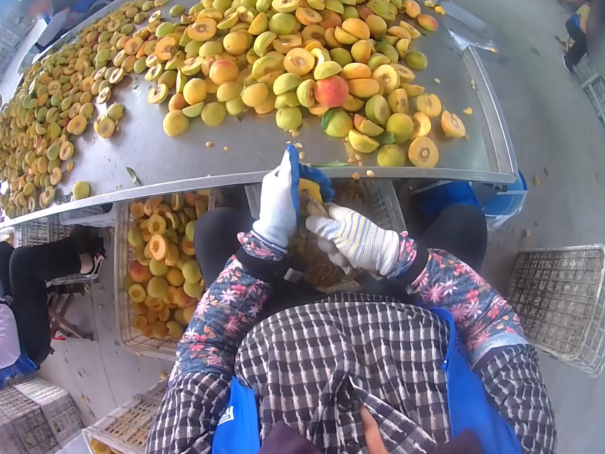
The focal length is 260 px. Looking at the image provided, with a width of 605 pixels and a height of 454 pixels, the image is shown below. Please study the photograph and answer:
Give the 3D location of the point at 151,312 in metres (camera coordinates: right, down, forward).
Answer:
(-0.501, 0.276, 0.728)

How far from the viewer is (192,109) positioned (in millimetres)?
524

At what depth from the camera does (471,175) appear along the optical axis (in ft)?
1.524

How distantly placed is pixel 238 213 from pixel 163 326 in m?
0.561

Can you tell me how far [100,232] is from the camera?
3.002ft

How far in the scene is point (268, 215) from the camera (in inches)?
14.25

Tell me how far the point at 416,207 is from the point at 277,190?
26.77 inches

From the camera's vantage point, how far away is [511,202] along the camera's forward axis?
64.2 centimetres

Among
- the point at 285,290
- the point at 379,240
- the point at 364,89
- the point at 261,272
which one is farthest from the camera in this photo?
the point at 364,89

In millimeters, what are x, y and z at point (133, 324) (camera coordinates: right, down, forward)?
(-556, 312, 686)

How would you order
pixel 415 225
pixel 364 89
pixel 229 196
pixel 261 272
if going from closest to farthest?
pixel 261 272, pixel 364 89, pixel 229 196, pixel 415 225

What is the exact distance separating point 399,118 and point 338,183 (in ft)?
1.470

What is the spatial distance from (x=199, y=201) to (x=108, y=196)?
0.939 feet

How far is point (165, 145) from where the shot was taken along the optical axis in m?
0.547

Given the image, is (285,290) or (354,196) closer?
(285,290)

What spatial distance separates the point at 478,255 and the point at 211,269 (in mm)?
503

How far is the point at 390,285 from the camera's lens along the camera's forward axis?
0.490 meters

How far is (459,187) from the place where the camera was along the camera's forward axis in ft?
2.025

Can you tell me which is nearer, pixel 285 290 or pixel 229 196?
pixel 285 290

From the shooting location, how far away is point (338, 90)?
0.457 m

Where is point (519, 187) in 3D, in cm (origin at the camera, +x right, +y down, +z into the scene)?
(70.4, -14.3, 62.4)

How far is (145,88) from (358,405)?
85.2cm

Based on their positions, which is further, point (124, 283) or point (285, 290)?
point (124, 283)
